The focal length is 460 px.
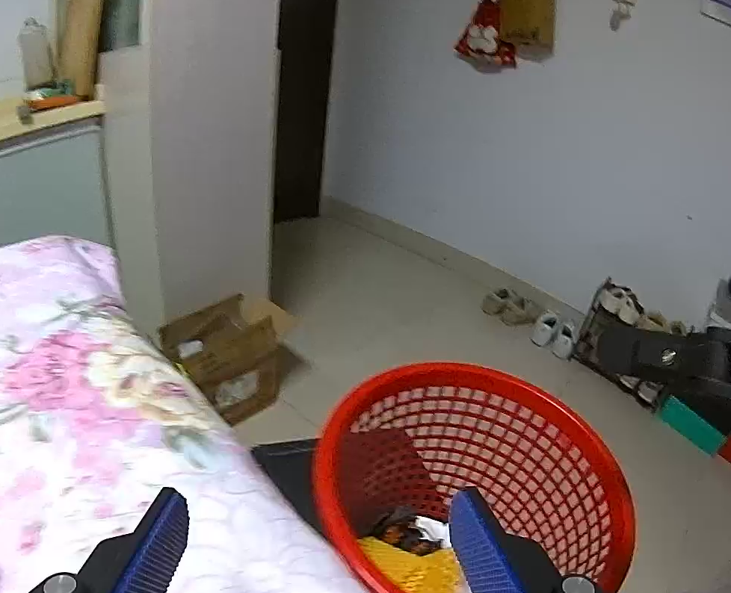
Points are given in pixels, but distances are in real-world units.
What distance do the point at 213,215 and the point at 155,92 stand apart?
329mm

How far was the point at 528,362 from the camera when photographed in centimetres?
155.1

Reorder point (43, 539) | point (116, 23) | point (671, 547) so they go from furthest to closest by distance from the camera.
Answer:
point (671, 547) → point (116, 23) → point (43, 539)

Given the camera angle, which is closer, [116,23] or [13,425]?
[13,425]

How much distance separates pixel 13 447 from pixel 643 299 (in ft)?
6.240

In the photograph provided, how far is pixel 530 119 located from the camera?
1.680 m

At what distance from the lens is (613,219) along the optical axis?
5.208ft

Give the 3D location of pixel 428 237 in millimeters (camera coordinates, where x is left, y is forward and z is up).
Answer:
(-303, 2192, 289)

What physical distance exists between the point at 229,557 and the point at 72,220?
1098mm

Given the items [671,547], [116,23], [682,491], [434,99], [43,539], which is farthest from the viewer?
[434,99]

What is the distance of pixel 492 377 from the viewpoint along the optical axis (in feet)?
1.079

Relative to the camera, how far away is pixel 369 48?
6.588ft

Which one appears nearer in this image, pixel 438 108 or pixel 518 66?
pixel 518 66

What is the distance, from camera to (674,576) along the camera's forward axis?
838 mm

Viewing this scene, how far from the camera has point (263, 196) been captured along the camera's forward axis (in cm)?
109.9

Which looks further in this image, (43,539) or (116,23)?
(116,23)

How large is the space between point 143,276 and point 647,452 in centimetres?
156.0

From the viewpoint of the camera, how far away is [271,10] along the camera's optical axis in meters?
0.876

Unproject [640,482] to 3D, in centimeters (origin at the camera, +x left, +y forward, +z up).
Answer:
(-84.2, 111.6, -50.1)

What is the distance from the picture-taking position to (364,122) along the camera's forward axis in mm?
2203

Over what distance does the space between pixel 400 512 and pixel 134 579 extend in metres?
0.299

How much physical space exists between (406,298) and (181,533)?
1733 mm

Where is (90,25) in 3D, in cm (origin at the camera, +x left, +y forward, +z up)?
(60.2, 80.8, 68.1)
